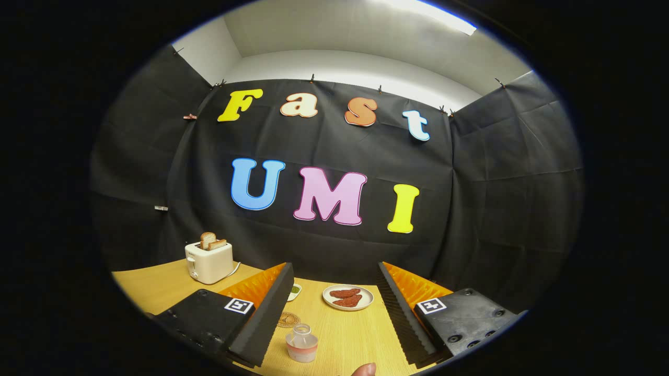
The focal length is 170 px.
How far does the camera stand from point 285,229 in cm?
80.8

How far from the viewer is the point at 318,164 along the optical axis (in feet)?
2.816

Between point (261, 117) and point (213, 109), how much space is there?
0.534 m

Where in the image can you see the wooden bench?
[355,334]

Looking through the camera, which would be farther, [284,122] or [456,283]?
[284,122]

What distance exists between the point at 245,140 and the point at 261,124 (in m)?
0.146

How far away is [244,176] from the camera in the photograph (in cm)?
83.5

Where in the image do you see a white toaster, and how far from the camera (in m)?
(208, 261), 0.433 m

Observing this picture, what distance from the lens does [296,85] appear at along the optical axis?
0.938 meters

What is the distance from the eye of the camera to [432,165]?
88.5 centimetres

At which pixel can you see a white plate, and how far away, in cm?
(348,308), 43.5 cm

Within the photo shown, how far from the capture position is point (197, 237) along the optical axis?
775mm

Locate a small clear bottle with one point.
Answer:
(302, 343)

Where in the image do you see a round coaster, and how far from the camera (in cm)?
(288, 319), 34.6 cm

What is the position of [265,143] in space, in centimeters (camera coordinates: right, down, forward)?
(-41.3, -33.2, 86.5)

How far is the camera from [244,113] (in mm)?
891

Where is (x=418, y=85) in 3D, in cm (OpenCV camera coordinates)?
(68.7, -107.5, 106.2)

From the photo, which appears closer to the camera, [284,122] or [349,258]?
[349,258]

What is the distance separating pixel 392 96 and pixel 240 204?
4.095 feet

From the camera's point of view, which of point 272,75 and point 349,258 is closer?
point 349,258

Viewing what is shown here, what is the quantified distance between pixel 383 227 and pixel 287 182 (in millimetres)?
552

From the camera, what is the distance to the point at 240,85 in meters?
0.929

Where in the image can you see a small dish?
(295,290)
